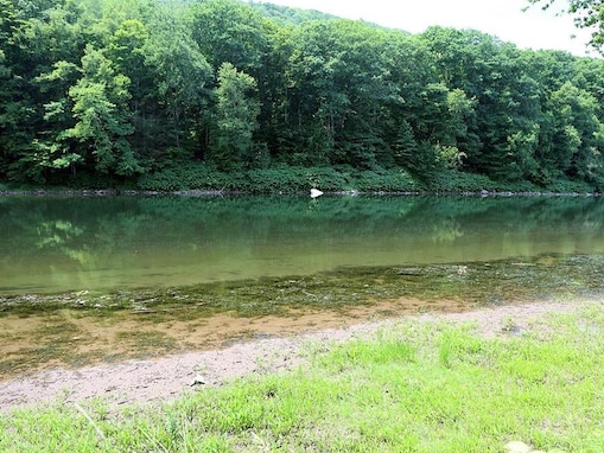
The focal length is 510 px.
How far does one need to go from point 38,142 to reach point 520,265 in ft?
122

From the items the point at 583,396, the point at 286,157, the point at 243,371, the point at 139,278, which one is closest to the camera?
the point at 583,396

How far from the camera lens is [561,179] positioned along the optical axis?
181 ft

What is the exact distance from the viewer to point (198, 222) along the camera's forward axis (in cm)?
2177

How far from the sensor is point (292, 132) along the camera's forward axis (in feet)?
159

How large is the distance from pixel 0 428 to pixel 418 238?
1491cm

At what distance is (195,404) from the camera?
14.7 feet

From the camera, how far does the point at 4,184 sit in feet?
127

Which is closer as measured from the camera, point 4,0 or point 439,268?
point 439,268

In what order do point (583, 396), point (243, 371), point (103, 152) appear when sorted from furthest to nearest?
point (103, 152) → point (243, 371) → point (583, 396)

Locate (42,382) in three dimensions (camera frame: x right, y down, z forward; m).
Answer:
(-2.71, 1.63, 5.48)

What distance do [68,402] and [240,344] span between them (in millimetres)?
2276

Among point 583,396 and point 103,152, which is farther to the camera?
point 103,152

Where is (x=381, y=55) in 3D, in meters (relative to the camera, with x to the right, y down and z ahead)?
(7.57, -16.26, 48.29)

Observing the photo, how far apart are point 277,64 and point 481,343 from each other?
45712 mm

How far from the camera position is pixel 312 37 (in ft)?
155

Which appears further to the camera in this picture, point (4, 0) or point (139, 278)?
point (4, 0)

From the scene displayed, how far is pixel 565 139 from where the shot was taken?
54.4m

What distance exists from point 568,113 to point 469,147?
42.3 feet

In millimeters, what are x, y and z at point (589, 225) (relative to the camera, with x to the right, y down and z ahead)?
(13548, -30, 23328)

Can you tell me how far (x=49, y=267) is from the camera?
39.6ft

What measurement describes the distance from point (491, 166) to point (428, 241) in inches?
1569

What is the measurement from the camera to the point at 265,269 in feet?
39.4
